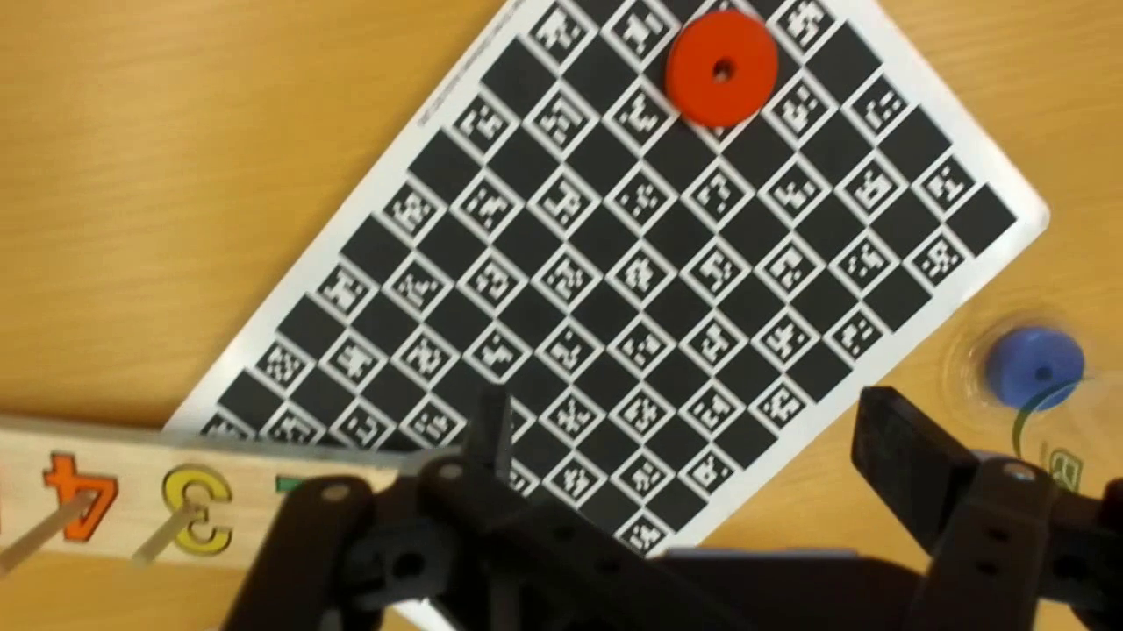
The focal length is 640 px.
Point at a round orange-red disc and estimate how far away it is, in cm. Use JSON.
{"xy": [723, 64], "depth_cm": 21.7}
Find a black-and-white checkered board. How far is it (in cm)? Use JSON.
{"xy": [645, 265], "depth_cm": 24.3}
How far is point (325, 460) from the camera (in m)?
0.248
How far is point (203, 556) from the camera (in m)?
0.260
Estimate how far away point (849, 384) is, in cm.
25.8
